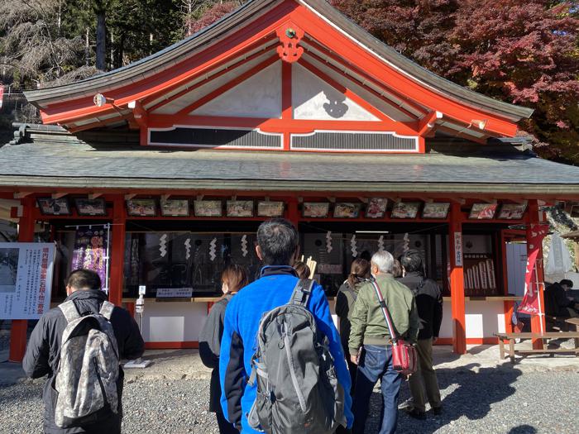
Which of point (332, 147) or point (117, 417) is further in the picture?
point (332, 147)

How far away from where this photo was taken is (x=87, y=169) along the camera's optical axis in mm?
6547

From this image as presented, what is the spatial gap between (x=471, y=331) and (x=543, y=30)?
12422mm

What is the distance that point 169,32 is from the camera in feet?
73.3

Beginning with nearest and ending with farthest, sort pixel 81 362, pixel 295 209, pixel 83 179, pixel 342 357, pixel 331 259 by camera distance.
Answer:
pixel 342 357, pixel 81 362, pixel 83 179, pixel 295 209, pixel 331 259

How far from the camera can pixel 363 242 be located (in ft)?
28.5

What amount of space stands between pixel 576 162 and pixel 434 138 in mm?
11694

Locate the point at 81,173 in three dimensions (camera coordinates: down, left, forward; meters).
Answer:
(-0.64, 3.02, 6.29)

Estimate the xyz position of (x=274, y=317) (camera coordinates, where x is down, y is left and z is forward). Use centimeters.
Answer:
(46, 7, 200)

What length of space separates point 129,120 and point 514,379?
769cm

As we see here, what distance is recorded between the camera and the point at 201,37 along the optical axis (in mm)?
7652

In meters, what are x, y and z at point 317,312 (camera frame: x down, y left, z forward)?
(0.47, -0.14, 2.14)

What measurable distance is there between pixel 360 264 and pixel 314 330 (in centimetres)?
300

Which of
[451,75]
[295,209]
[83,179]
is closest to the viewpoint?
[83,179]

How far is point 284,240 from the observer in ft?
7.50

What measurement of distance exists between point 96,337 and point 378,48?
713 centimetres

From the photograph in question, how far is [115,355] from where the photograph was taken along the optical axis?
2736 mm

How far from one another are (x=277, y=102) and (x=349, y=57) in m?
1.61

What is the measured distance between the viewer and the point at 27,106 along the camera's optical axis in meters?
20.0

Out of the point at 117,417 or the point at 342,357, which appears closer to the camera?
the point at 342,357

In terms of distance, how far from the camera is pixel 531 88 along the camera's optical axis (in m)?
15.6

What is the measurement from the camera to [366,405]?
383 centimetres

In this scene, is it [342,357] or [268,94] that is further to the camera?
[268,94]
